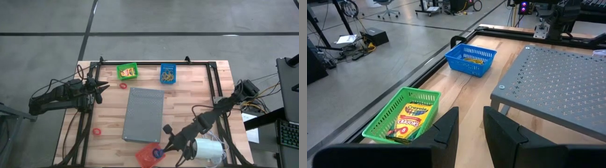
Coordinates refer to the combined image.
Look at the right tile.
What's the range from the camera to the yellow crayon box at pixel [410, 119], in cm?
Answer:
34.1
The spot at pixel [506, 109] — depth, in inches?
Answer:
15.4
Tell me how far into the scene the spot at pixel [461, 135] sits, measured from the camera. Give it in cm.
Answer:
34.1
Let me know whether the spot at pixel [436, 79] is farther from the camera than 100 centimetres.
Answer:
no
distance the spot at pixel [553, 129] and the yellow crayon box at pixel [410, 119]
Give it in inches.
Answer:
12.7
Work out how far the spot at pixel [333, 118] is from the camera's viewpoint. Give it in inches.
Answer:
60.9
